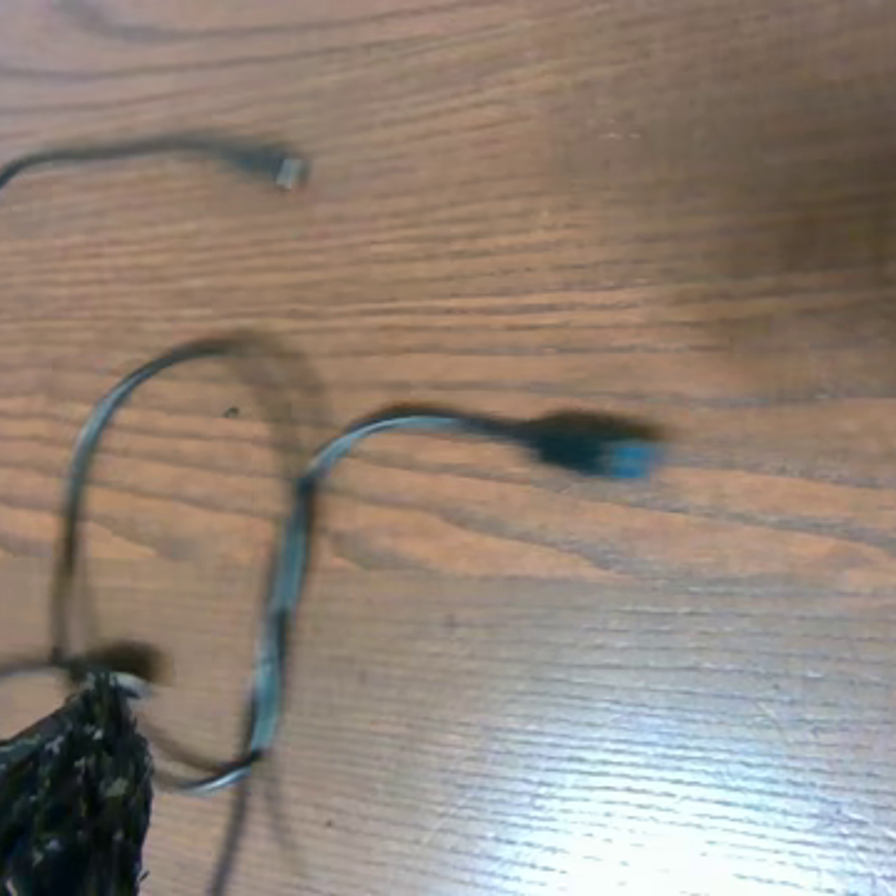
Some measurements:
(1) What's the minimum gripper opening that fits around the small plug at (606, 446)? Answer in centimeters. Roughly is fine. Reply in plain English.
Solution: Somewhere near 2 cm.
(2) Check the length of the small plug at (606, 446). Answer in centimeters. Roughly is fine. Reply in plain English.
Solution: My estimate is 5 cm.
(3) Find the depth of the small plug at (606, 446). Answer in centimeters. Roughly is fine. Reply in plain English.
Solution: The camera is 25 cm from the small plug at (606, 446).
